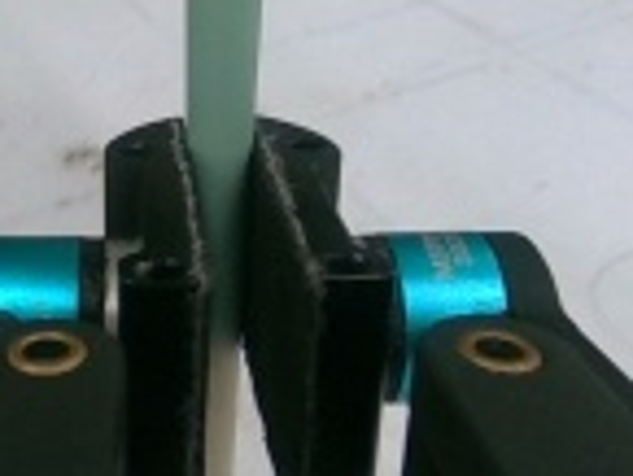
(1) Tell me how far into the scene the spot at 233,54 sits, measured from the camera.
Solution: 3.6 inches.
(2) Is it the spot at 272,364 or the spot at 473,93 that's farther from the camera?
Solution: The spot at 473,93.
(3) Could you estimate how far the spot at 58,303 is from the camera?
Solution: 3.2 inches.
